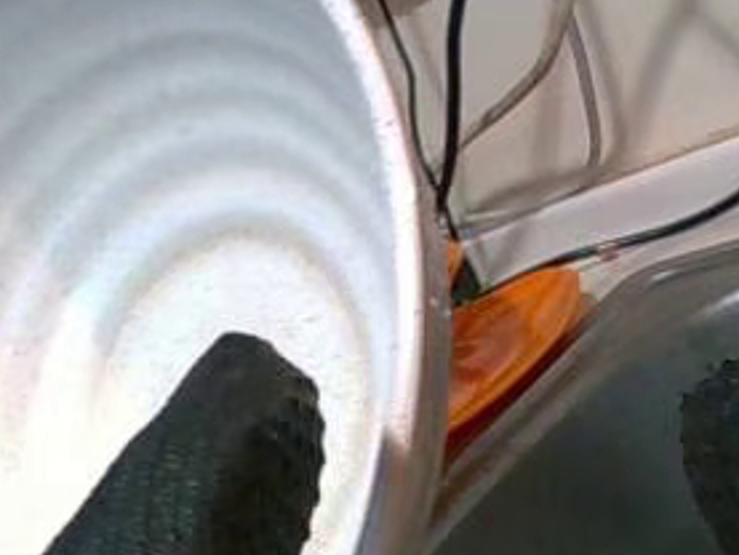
Say which is more distant from the camera: point [718, 17] or point [153, 89]. It's point [718, 17].
Could you tell me how far apart point [289, 89] and point [153, 89] really are? In cm, please. About 3.4 centimeters apart.
Report the depth value at point [308, 217]. In cm, please. It's roughly 19.0 centimeters from the lens.
When you look at this picture and think about how far things are from the camera, which would you say is nearer, point [25, 385] or point [209, 396]? point [209, 396]
In terms of distance to the camera, which is greater: point [585, 116] or point [289, 89]? It's point [585, 116].
